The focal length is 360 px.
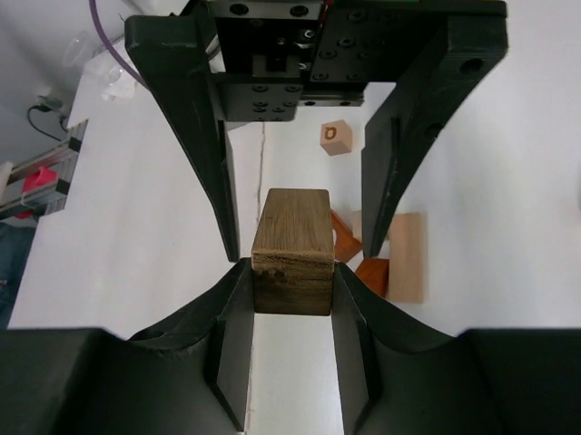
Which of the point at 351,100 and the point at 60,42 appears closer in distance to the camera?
the point at 351,100

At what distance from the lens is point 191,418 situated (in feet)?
0.210

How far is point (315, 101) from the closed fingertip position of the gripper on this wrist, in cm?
9.5

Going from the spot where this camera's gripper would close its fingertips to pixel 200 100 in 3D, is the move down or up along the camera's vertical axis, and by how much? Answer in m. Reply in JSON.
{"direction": "up", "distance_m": 0.065}

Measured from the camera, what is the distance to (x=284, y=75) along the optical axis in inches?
6.14

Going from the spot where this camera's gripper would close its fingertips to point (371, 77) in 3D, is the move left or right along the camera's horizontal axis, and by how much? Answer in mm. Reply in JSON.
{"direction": "right", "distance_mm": 35}

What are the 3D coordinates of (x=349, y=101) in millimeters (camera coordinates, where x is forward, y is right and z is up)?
(195, 28, 66)

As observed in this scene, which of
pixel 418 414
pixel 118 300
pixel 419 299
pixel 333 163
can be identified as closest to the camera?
pixel 418 414

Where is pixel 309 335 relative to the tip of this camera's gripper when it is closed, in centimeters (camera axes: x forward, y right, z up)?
(23.7, 1.6, -10.2)

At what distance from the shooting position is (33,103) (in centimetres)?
120.1

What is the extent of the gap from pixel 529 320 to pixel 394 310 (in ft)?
0.873

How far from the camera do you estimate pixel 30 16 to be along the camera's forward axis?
0.950 meters

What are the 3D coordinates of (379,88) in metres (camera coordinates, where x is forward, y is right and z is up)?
(0.447, 0.104, 0.168)

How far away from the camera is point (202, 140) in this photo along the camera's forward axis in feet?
0.466

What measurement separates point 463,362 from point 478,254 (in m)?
0.328

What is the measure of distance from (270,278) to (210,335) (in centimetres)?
5.9

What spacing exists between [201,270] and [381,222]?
364 mm

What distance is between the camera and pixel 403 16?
0.115 m

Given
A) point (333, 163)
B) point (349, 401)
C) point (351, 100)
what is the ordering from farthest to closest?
point (333, 163), point (351, 100), point (349, 401)

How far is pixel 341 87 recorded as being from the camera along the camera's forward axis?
0.186m

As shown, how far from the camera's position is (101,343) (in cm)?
3.7

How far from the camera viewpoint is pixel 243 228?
0.479 meters

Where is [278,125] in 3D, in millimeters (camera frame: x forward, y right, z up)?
(516, -27, 139)

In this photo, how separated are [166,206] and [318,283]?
49.7cm

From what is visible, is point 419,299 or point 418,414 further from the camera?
point 419,299

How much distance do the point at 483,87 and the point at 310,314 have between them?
357mm
